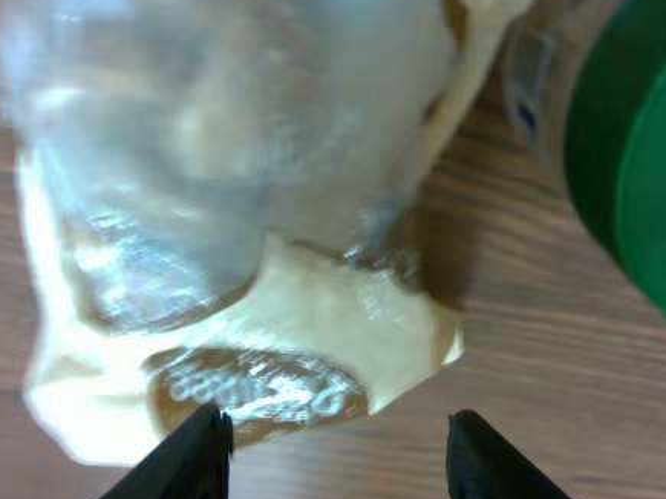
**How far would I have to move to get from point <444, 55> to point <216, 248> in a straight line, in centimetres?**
around 9.0 centimetres

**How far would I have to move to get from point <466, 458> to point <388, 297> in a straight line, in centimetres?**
around 8.9 centimetres

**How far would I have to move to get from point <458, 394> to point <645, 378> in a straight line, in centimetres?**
around 7.3 centimetres

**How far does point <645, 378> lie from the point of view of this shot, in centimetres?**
around 19.1 centimetres

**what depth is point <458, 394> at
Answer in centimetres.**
around 20.6 centimetres

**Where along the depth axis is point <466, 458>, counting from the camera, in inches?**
around 3.2 inches

